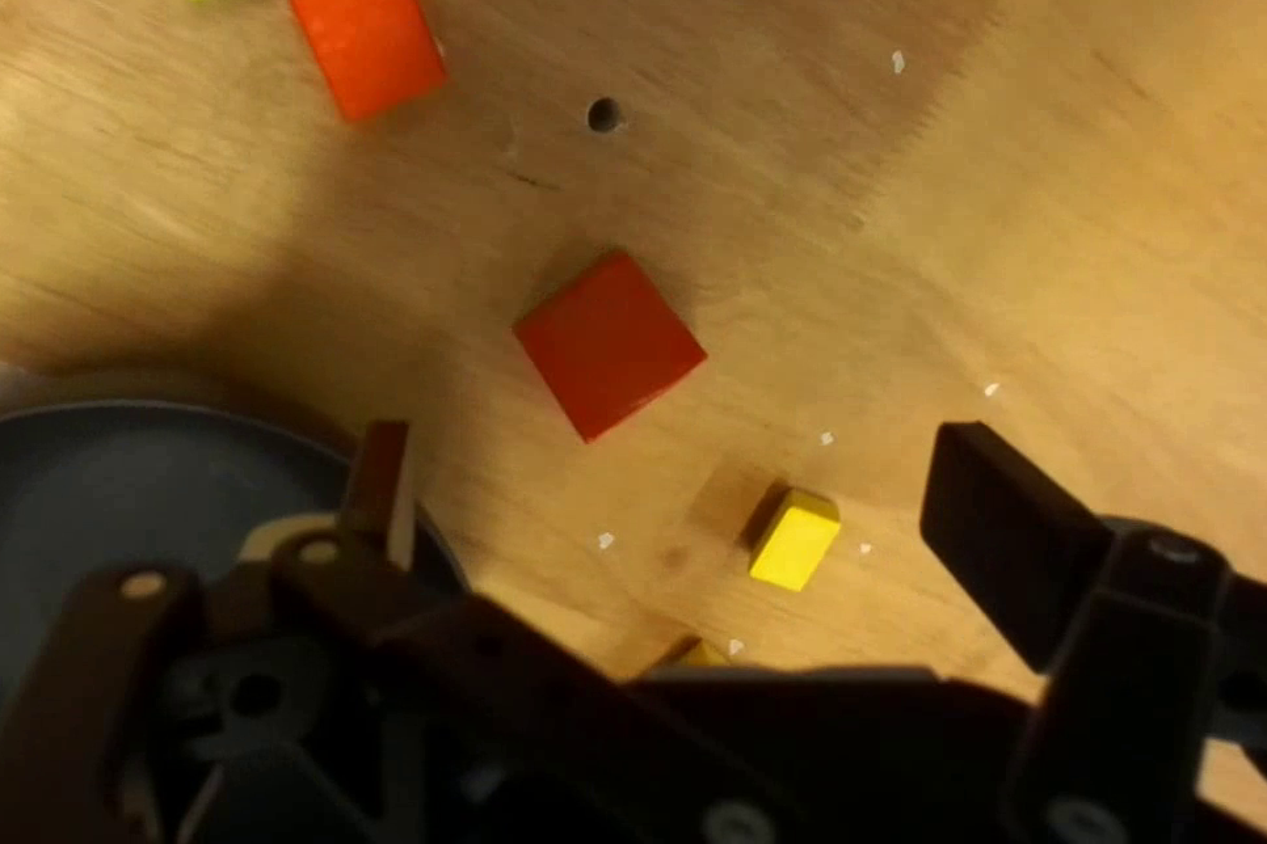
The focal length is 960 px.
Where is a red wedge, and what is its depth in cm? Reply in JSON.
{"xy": [610, 345], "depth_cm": 26.4}
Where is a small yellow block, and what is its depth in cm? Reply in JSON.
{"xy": [794, 540], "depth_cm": 31.2}
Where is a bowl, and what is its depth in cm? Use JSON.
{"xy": [57, 465], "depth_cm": 26.8}
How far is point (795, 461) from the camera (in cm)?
32.2
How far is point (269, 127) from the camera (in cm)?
24.9
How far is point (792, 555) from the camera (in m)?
0.314
